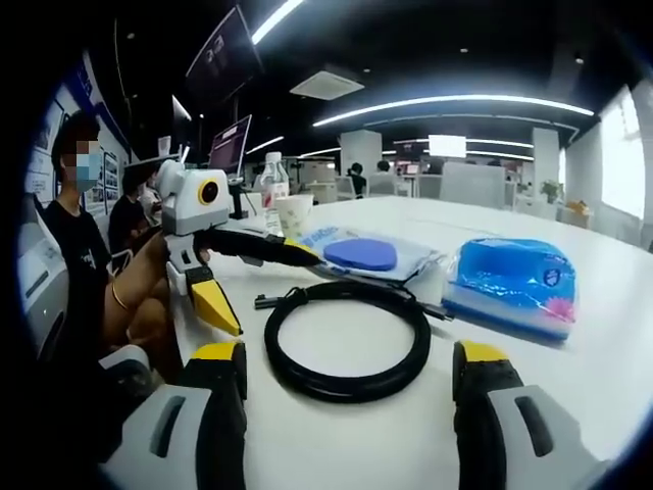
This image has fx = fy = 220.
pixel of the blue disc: (362, 253)
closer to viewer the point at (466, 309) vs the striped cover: no striped cover in this image
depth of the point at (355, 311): 18 cm
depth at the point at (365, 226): 42 cm
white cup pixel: (294, 211)
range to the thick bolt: thick bolt not found
